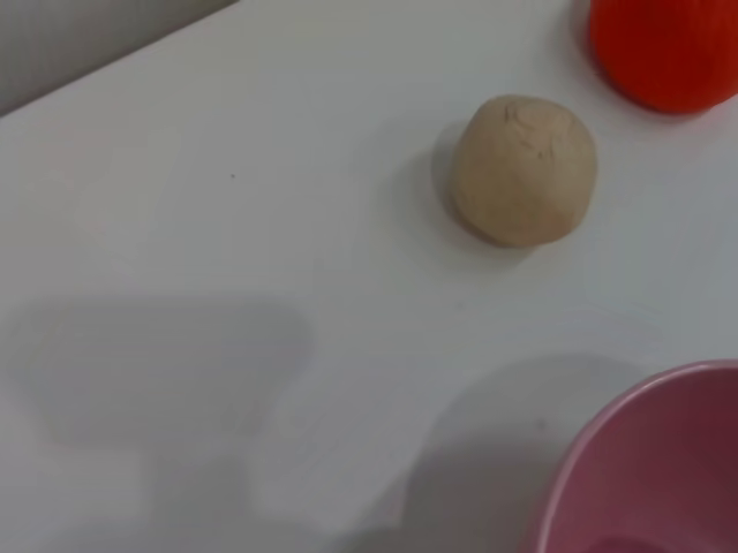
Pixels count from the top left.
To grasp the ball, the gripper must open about 55mm.
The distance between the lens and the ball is 258mm.
